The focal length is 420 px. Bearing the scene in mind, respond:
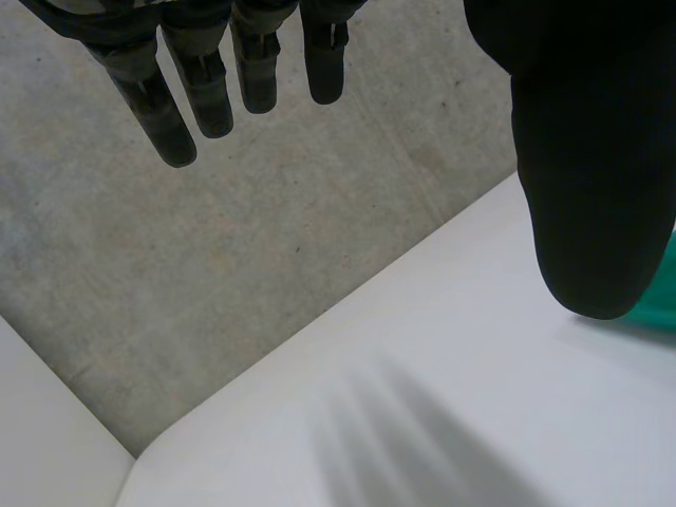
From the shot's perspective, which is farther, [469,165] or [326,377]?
[469,165]

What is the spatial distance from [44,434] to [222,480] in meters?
0.211

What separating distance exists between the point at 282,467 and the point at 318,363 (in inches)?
5.53

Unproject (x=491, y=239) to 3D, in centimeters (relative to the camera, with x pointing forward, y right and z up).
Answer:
(51.9, 19.1, 2.2)

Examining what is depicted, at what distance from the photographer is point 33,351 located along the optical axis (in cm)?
53.7

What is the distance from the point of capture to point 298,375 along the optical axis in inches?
19.89

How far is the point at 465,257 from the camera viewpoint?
20.42 inches

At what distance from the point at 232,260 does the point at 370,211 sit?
21.3cm

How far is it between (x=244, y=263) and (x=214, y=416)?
20.8 centimetres

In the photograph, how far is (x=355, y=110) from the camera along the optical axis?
0.603 metres

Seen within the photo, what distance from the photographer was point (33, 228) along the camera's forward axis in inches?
20.98

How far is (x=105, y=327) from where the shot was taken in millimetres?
564

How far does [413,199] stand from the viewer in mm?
636

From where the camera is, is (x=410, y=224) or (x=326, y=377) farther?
(x=410, y=224)

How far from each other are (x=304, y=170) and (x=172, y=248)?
0.703ft

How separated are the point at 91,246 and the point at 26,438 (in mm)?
237

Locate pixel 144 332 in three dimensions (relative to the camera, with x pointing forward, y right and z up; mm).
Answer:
(575, -272, -105)

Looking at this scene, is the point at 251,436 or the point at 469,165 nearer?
the point at 251,436

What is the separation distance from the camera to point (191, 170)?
0.565 metres

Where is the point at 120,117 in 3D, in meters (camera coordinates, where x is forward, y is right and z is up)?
(0.539, -0.286, 0.183)

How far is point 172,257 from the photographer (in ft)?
1.878
